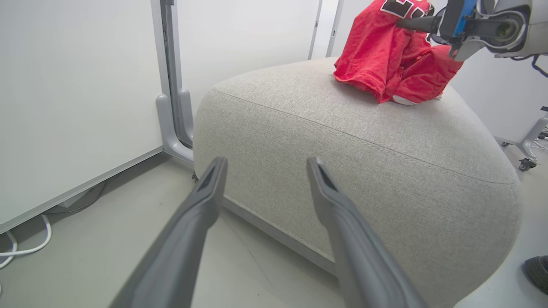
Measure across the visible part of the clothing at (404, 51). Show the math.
Physical span ≈ 18.2 cm
Edge pixels: (352, 24), (452, 77)
Span in the image = √((452 - 352)² + (77 - 24)²) = 113 px
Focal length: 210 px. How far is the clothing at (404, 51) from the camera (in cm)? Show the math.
Depth = focal length × physical span / span in the image = 210 × 18.2 / 113 = 33.8 cm
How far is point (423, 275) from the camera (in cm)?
27.8
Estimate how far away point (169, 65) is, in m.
0.597
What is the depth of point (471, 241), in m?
0.238
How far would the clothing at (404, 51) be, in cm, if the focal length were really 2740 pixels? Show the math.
Depth = focal length × physical span / span in the image = 2740 × 18.2 / 113 = 441.3 cm
